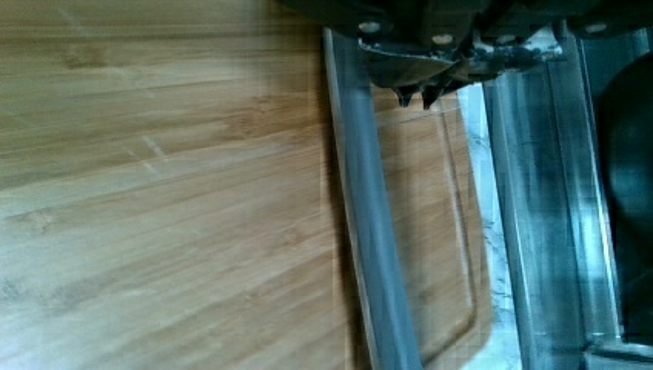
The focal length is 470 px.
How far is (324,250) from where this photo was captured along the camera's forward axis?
0.621ft

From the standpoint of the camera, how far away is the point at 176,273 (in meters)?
0.15

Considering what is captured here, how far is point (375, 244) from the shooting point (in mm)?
185

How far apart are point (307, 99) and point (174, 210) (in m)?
0.07

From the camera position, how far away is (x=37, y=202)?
0.13 metres

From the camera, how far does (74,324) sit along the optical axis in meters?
0.13

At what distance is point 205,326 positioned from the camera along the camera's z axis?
0.15 meters

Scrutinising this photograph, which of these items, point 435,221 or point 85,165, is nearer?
point 85,165

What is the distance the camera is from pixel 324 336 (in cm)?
18.5

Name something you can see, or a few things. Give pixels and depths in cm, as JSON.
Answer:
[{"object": "bar handle", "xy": [370, 232], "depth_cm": 18.6}]

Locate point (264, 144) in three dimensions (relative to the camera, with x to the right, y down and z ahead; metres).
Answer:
(-0.026, -0.013, 0.175)

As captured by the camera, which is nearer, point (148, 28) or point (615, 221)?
point (148, 28)

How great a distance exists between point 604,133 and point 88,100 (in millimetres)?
299

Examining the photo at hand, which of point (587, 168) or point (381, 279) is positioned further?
point (587, 168)

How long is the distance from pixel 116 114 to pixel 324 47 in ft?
0.29

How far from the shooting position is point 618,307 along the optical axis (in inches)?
11.69

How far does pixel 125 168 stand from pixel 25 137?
0.087 ft

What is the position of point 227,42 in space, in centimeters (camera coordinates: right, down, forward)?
(-3.8, -4.9, 17.0)
